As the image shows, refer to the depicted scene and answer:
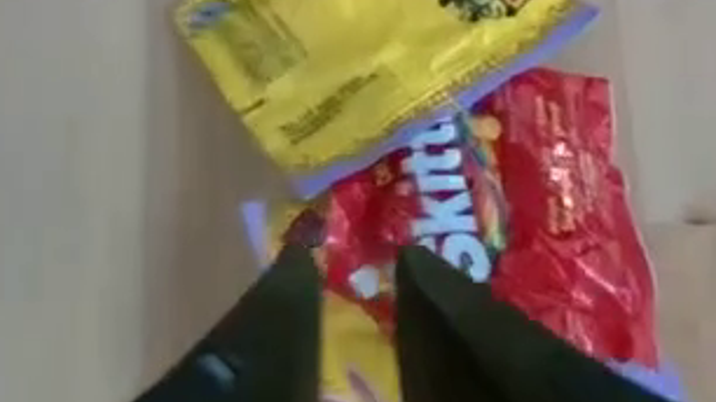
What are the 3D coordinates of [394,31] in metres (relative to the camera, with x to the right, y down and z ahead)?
(0.008, -0.040, 0.177)

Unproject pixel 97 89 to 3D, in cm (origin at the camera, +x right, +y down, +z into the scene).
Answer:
(-6.8, -2.9, 19.1)

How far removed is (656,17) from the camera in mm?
196

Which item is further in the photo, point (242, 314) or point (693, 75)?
point (693, 75)

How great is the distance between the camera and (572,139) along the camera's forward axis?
0.17m

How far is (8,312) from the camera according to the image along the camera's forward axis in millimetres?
180

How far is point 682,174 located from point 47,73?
161 millimetres

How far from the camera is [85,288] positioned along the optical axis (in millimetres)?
181

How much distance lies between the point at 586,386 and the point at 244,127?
0.13 metres

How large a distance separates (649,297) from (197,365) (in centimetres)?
11.8

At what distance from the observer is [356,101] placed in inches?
6.80

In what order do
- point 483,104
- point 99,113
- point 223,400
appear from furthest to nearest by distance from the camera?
point 99,113
point 483,104
point 223,400

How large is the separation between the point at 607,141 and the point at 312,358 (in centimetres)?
12.4

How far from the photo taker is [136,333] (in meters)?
0.18

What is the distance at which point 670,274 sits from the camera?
0.18 meters

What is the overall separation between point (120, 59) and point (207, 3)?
0.03 meters

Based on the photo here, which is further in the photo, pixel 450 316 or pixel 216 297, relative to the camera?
pixel 216 297

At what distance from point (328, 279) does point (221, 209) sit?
44 millimetres

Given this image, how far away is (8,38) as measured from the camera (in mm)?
193

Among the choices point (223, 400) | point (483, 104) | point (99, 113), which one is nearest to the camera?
point (223, 400)

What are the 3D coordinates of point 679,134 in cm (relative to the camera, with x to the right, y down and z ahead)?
(7.8, -1.6, 19.0)

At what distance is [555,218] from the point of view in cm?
16.1

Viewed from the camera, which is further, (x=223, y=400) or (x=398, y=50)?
(x=398, y=50)
